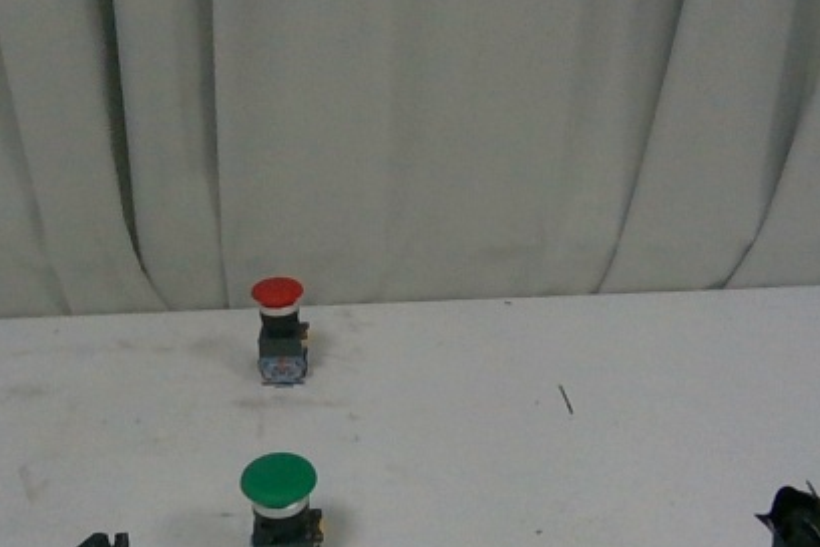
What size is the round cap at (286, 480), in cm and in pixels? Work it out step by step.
True span ≈ 3.6 cm
Edge pixels: (242, 480), (314, 480)
Apparent span = 314 - 242 = 72 px
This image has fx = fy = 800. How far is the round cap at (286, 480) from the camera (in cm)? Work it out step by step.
Depth = focal length × true span / apparent span = 800 × 3.6 / 72 = 40.0 cm
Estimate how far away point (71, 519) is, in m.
0.490
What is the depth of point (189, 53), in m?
0.572
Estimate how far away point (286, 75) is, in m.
0.581
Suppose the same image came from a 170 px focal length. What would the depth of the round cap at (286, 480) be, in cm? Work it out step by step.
Depth = focal length × true span / apparent span = 170 × 3.6 / 72 = 8.5 cm
